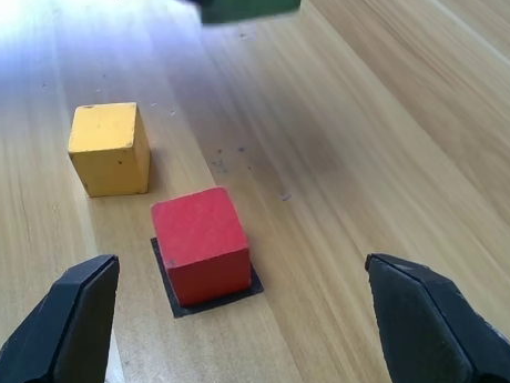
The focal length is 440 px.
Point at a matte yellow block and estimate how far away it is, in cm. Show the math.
Pixel: (108, 148)
Edge pixels: (106, 104), (111, 195)
Span in the image = √((111 − 106)² + (195 − 104)²) = 91 px
Real span ≈ 5.6 cm
Depth = focal length × real span / span in the image = 440 × 5.6 / 91 = 27.1 cm
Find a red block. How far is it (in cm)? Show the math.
Pixel: (204, 248)
Edge pixels: (189, 195), (217, 297)
Span in the image = √((217 − 189)² + (297 − 195)²) = 106 px
Real span ≈ 5.5 cm
Depth = focal length × real span / span in the image = 440 × 5.5 / 106 = 22.8 cm
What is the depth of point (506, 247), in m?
0.232
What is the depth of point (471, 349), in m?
0.080
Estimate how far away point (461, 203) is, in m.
0.250
